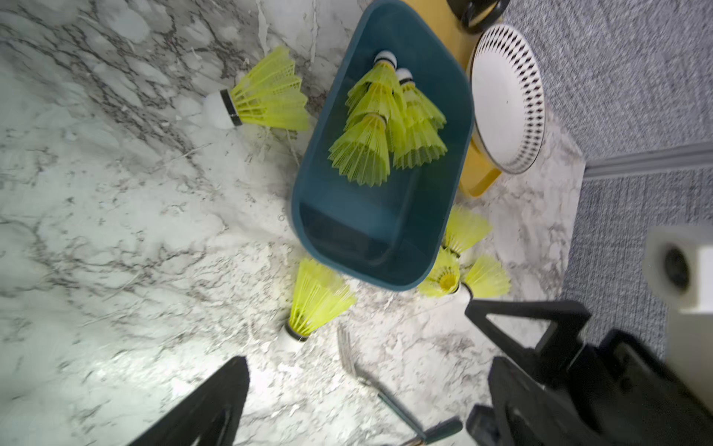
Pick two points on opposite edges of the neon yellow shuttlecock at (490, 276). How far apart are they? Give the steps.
True span ≈ 5.6 cm
Edge pixels: (470, 289), (503, 269)
Span in pixels = √((503 - 470)² + (289 - 269)²) = 39 px
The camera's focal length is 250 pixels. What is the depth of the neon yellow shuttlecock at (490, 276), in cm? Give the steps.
Depth = focal length · true span / span in pixels = 250 · 5.6 / 39 = 35.9 cm
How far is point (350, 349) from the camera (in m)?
0.287
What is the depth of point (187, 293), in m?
0.205
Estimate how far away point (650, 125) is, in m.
0.529
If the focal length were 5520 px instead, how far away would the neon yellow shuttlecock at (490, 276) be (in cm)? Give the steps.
Depth = focal length · true span / span in pixels = 5520 · 5.6 / 39 = 792.6 cm
